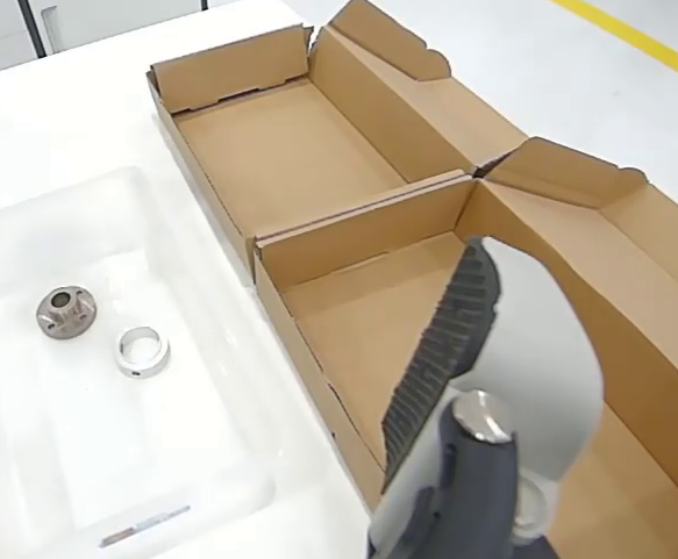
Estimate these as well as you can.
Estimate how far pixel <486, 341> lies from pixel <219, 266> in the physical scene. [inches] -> 18.3
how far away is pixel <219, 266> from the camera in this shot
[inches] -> 21.0
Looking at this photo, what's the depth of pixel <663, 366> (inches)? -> 17.3
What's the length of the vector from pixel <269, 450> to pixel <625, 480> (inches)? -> 9.9
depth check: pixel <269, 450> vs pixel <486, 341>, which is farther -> pixel <269, 450>
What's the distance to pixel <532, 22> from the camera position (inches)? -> 85.4
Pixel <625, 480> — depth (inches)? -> 17.6
